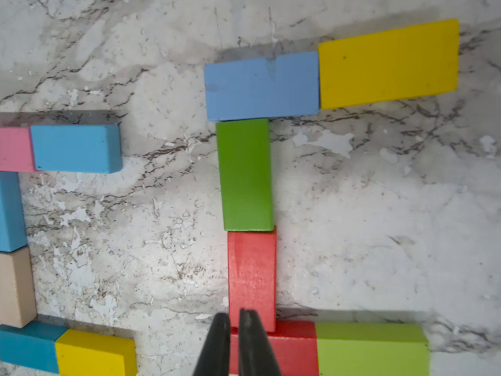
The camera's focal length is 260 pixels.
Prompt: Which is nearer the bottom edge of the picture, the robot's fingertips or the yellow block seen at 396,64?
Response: the robot's fingertips

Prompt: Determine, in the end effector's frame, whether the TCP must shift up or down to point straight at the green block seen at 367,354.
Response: down

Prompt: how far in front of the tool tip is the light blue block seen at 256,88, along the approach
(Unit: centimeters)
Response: ~8.2 cm

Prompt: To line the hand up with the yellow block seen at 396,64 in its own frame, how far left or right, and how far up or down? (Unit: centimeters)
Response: 7.8 cm to the right, then 7.8 cm up

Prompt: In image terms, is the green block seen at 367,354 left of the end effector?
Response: no

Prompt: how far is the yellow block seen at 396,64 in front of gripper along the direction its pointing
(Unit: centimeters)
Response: ~7.2 cm

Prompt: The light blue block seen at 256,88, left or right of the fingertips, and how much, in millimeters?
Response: 14 mm to the right

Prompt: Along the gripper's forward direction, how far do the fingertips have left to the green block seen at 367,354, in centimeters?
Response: ~3.3 cm

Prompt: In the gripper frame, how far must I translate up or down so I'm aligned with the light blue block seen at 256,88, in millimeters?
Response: 66 mm up

